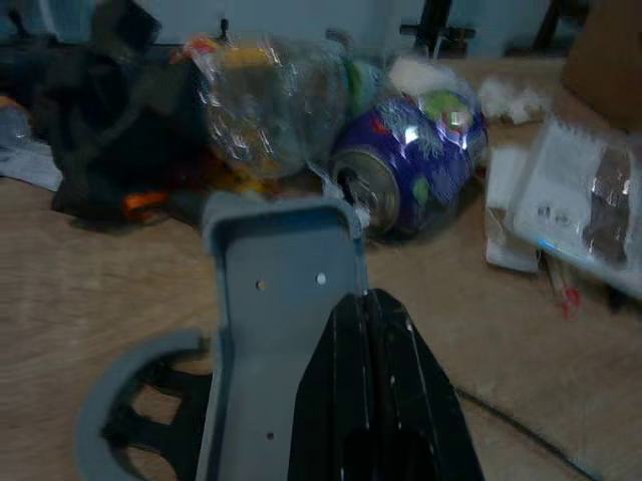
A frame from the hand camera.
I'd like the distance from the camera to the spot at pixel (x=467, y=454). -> 0.061 m.
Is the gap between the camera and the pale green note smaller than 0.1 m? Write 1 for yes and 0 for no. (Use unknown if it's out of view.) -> unknown
